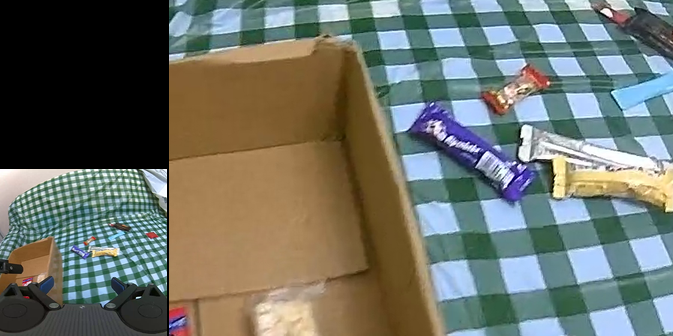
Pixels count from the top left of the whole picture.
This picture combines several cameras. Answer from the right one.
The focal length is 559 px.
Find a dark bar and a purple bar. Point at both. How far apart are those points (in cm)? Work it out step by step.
Dark bar: pixel (663, 38), depth ≈ 58.0 cm
Purple bar: pixel (474, 152), depth ≈ 47.6 cm
Gap across the image ≈ 30.1 cm
Depth gap = 58.0 - 47.6 = 10.4 cm
Total distance = √(gap across the image² + depth gap²) = √(30.1² + 10.4²) = 31.8 cm
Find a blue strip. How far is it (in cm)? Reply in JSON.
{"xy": [647, 90], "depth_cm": 54.9}
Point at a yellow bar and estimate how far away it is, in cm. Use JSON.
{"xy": [615, 181], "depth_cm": 45.6}
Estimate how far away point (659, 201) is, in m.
0.45
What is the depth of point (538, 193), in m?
0.48
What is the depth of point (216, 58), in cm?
38.6
